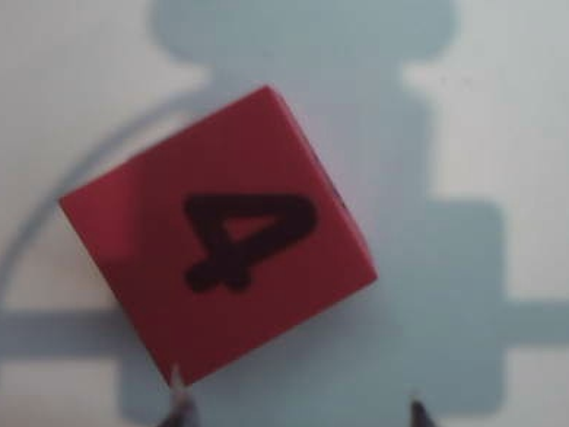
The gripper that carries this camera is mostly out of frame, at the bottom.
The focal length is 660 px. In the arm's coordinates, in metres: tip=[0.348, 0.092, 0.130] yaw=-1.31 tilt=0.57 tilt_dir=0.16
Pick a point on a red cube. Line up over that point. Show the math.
Red cube: pixel (221, 235)
Going straight down, the gripper lands at: (312, 331)
Gap right in the picture: about -0.020 m
Gap up in the picture: about 0.021 m
Picture right, in the arm's axes = (cos(yaw), sin(yaw)) = (cos(-1.31), sin(-1.31)) = (0.258, -0.966)
Picture up, in the arm's axes = (-sin(yaw), cos(yaw)) = (0.966, 0.258)
Move = gap right * picture right + gap up * picture up = -0.020 * (0.258, -0.966) + 0.021 * (0.966, 0.258) = (0.015, 0.025) m
Goal = tip + move = (0.348, 0.092) + (0.015, 0.025) = (0.363, 0.117) m
Length of the move = sqrt(0.015^2 + 0.025^2) = 0.029 m
Lined up before the move (within 0.02 m)? 0.029 >= 0.02, so no
